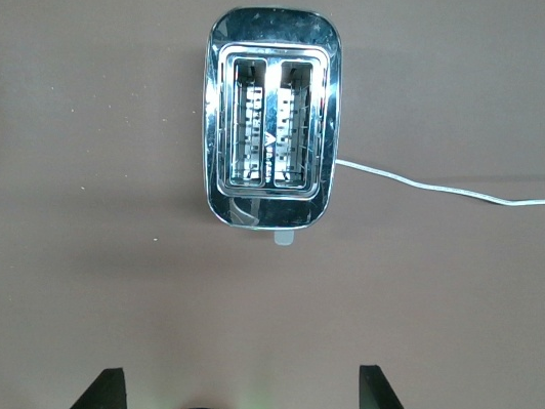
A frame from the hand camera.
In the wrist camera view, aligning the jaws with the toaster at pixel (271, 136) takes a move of 0.7 inches right and 5.1 inches up.
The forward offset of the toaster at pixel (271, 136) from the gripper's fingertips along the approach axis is 11.9 inches.
